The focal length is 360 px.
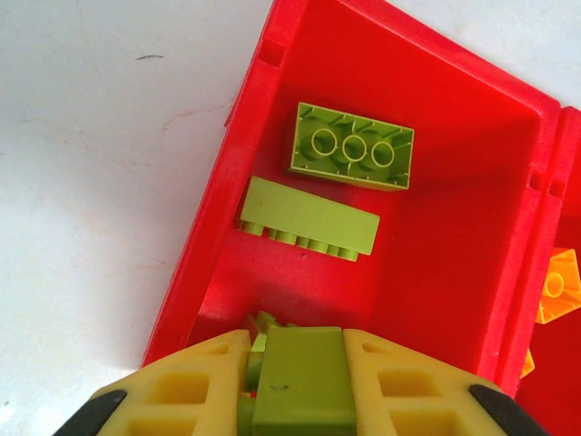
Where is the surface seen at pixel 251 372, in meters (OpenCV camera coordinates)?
(-0.009, 0.034, 0.079)

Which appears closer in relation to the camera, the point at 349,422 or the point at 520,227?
the point at 349,422

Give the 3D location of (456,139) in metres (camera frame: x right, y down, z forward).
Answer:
(0.079, -0.037, 0.169)

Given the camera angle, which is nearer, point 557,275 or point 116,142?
point 116,142

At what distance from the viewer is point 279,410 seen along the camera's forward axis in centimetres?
6.4

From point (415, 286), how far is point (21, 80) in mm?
203

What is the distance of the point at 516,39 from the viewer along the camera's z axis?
23.5cm

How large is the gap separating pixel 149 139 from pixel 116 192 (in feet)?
0.095

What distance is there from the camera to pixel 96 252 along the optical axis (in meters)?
0.162

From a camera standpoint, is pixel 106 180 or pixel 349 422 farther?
pixel 106 180

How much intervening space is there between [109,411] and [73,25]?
171 millimetres

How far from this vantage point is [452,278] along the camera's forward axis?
0.507 ft

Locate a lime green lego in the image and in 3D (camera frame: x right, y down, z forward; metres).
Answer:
(304,391), at (0.003, 0.033, 0.068)

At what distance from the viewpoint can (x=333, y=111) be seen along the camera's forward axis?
16.6 cm

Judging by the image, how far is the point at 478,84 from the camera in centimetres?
13.2

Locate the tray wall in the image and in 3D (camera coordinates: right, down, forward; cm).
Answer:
[210, 246], at (-2.3, 0.8, 10.0)

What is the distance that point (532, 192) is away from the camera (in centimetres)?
13.7

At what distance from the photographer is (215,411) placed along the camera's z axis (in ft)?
0.187

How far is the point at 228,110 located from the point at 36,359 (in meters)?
0.143
